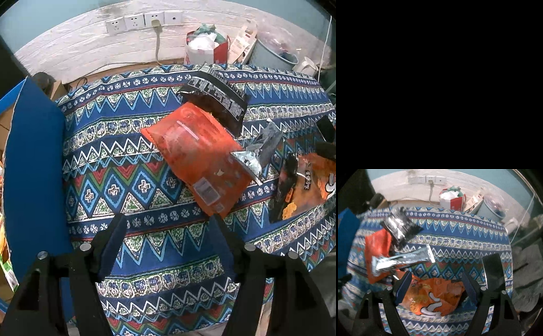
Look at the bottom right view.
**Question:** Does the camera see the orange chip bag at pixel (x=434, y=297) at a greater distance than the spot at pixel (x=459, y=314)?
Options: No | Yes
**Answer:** No

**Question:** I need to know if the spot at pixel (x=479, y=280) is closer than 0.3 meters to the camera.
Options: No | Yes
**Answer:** Yes

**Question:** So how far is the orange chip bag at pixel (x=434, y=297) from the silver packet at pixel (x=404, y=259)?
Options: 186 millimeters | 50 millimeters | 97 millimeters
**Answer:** 97 millimeters

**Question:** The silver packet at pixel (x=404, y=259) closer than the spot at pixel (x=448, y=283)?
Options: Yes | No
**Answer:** No

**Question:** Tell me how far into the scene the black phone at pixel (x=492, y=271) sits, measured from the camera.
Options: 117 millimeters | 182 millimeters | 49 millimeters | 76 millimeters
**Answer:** 182 millimeters

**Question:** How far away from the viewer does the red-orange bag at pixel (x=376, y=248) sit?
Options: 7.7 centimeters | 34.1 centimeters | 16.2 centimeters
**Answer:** 16.2 centimeters

